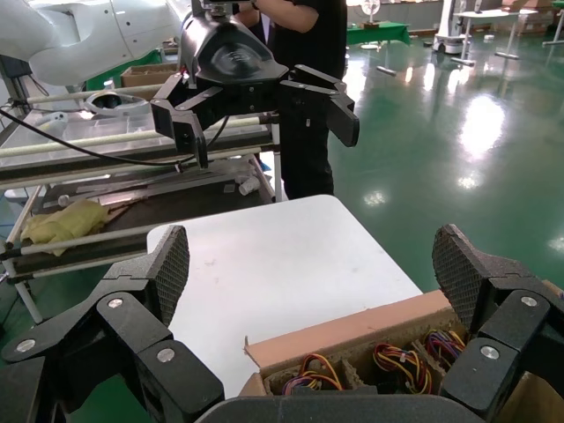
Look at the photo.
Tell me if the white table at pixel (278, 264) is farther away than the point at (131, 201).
No.

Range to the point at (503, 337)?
0.085 metres.

